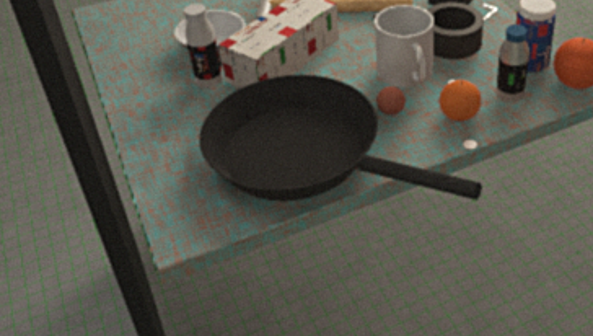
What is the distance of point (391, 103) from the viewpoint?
106.3 cm

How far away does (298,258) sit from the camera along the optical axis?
176.4 cm

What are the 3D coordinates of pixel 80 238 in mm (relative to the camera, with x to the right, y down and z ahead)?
(-493, 157, 1892)

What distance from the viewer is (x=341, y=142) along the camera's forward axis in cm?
105.4

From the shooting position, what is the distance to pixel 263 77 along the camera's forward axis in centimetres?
113.4

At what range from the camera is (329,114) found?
110.1 centimetres

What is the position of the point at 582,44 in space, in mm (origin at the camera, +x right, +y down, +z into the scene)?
(429, -183, 1049)

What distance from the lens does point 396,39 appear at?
1081 mm

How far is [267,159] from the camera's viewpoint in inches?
41.17

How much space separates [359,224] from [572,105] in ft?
2.72

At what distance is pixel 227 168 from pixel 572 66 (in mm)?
523

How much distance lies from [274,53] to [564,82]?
0.45 metres

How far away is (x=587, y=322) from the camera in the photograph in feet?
5.04

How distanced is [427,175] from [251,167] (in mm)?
256

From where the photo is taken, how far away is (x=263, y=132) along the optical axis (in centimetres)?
108.7

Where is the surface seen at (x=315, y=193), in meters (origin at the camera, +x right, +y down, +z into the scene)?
(0.026, 0.032, 0.977)
